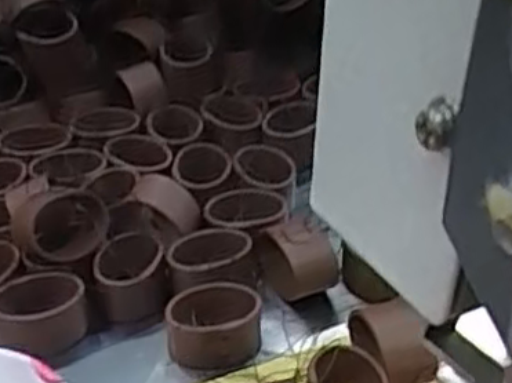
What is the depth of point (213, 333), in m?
0.300
